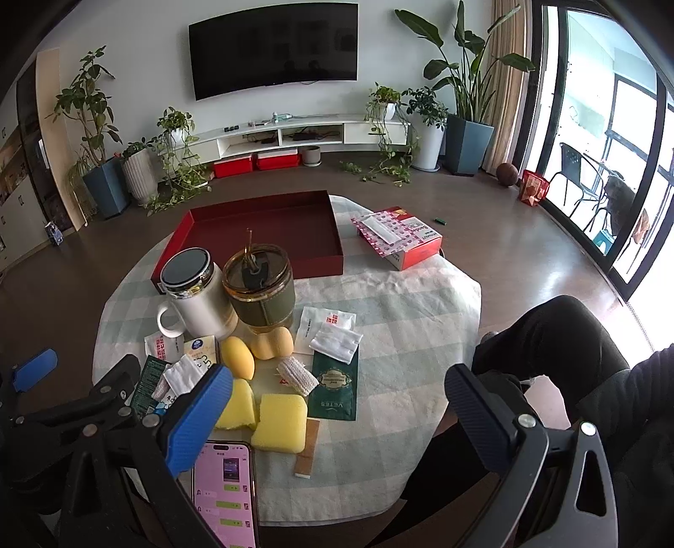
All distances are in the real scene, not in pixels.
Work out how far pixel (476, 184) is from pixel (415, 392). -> Close to 2236 millimeters.
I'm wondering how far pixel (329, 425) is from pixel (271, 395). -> About 76 millimeters, straight-line.
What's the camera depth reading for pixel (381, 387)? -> The depth is 307 millimeters.
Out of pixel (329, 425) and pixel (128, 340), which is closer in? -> Looks like pixel (329, 425).
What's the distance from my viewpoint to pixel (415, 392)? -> 301 millimeters or so.
